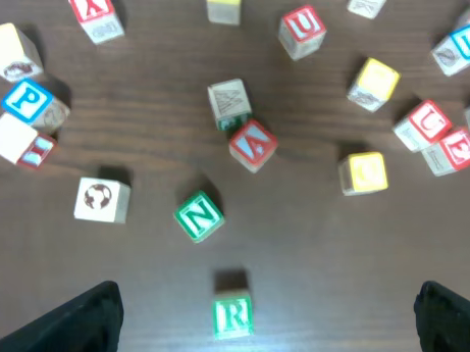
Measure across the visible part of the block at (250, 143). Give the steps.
True span ≈ 3.5 cm
Opposite edges: (236, 131), (268, 159)
Apparent span = √((268 − 236)² + (159 − 131)²) = 43 px
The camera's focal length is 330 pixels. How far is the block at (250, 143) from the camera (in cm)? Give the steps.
Distance from the camera = focal length × true span ÷ apparent span = 330 × 3.5 ÷ 43 = 26.9 cm
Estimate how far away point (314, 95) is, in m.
0.316
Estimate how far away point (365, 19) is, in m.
0.334
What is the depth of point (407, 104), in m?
0.324
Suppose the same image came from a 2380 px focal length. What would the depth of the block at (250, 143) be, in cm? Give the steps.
Distance from the camera = focal length × true span ÷ apparent span = 2380 × 3.5 ÷ 43 = 193.7 cm
